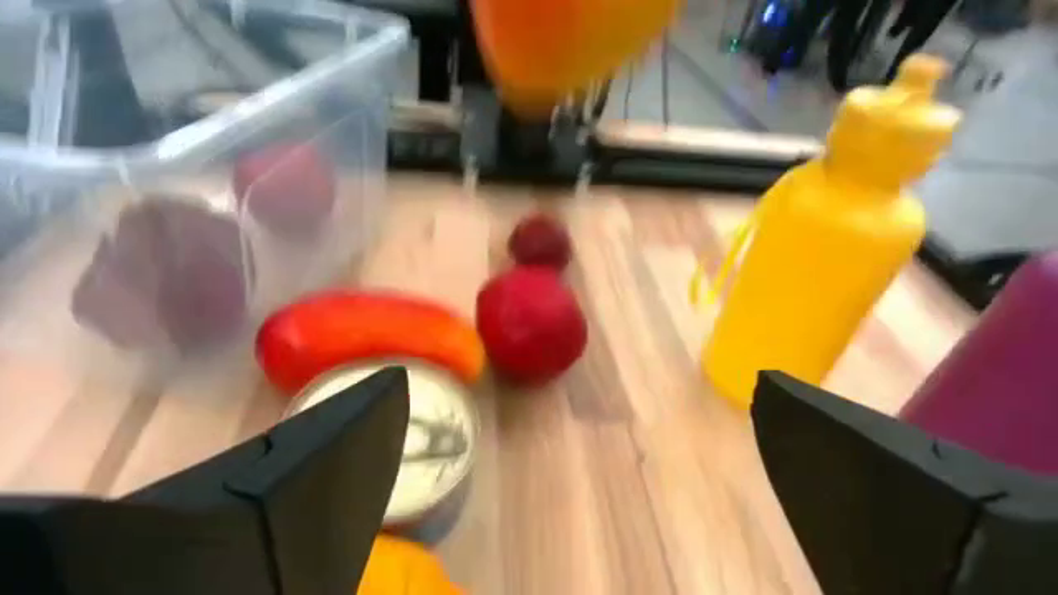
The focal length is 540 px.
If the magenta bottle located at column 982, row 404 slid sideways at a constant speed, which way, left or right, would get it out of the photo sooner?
right
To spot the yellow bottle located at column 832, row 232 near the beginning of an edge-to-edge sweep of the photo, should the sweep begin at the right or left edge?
right
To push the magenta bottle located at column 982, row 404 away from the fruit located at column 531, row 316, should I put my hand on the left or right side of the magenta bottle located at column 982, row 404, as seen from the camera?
left
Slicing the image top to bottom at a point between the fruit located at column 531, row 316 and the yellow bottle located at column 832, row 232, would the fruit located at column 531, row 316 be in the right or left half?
left
